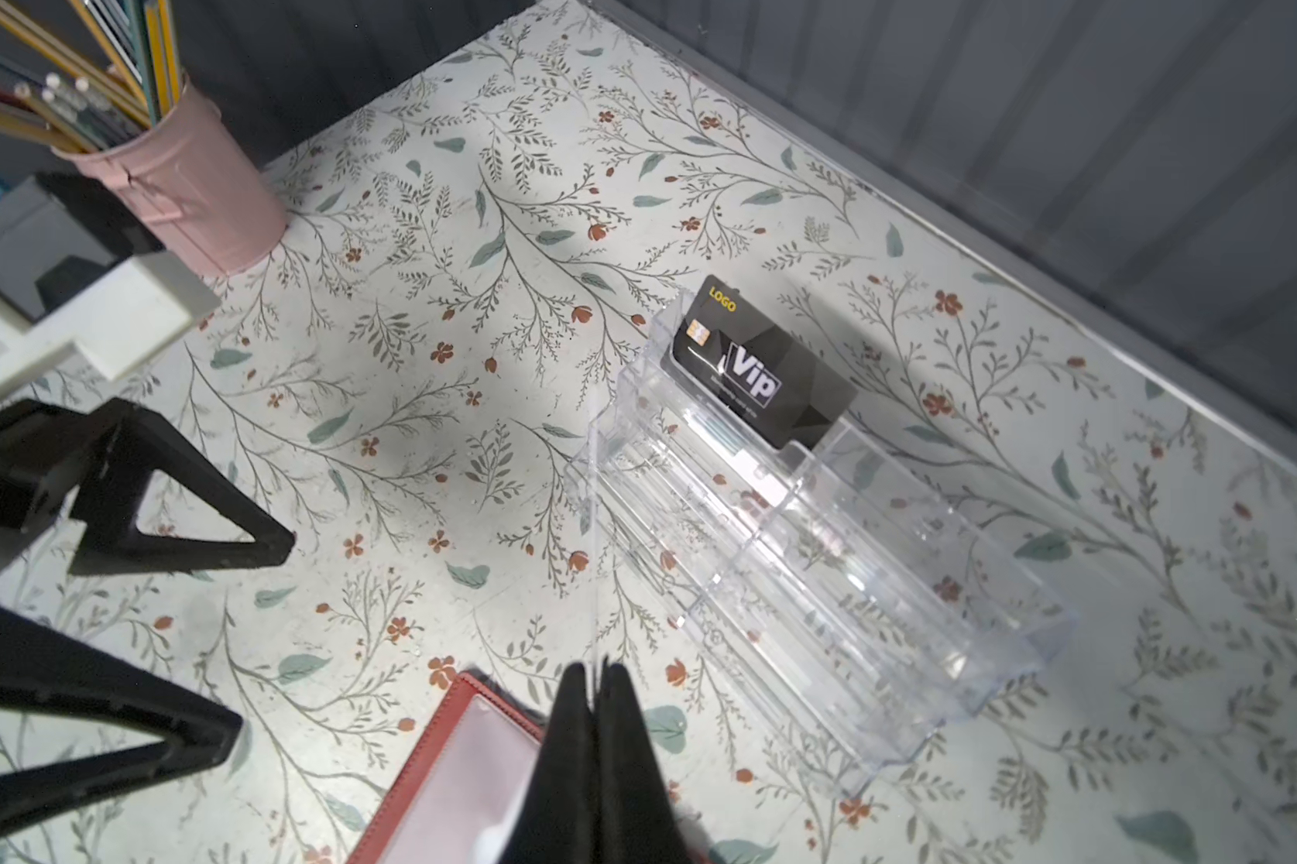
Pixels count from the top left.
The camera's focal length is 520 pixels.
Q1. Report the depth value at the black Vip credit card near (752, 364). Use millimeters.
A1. roughly 247 mm

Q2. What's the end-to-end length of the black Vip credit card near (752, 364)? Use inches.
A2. roughly 3.3 in

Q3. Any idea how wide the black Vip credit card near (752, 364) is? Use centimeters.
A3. roughly 4.5 cm

